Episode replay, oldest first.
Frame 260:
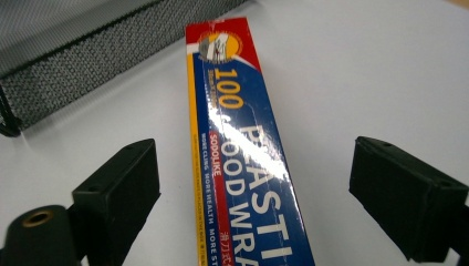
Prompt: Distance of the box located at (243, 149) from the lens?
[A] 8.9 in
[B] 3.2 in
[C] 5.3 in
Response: C

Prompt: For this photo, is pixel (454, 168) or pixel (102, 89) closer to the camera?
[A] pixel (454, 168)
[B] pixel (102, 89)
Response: A

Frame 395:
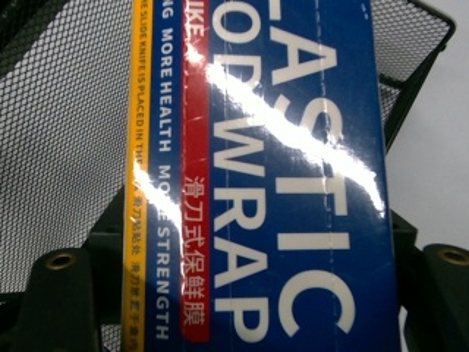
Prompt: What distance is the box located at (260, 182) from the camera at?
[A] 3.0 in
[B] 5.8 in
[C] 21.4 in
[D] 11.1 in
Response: A

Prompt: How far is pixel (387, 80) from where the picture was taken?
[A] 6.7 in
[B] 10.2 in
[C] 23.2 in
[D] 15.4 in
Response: B

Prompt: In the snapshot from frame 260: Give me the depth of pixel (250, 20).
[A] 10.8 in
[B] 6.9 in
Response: A

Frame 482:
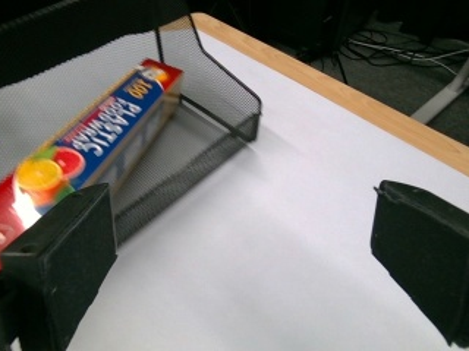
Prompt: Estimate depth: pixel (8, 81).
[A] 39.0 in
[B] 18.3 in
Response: B

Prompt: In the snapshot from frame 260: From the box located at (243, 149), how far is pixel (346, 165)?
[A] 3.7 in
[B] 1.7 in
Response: A

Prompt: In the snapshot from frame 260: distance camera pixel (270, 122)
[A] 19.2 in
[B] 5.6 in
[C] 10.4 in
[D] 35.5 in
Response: B

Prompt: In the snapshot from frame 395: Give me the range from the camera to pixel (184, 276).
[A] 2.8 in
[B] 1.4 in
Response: A

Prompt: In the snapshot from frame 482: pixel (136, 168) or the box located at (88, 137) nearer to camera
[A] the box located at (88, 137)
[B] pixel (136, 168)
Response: A

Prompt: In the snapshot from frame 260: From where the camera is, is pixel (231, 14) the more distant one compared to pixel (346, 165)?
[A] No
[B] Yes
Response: B

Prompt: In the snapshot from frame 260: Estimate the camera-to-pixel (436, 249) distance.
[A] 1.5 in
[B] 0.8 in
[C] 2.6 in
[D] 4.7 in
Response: C

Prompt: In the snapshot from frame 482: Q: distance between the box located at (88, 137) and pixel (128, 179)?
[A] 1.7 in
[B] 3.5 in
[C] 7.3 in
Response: B

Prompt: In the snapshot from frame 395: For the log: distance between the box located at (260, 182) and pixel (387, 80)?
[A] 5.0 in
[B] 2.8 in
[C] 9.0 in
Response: C

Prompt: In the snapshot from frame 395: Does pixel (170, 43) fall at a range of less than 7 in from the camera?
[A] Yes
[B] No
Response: A

